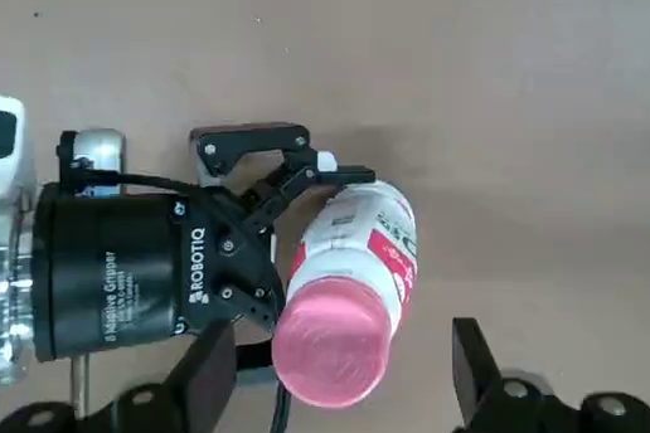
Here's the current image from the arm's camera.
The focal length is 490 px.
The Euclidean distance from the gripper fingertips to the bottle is 2.7 centimetres.
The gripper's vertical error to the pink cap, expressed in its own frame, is 0.6 centimetres down.
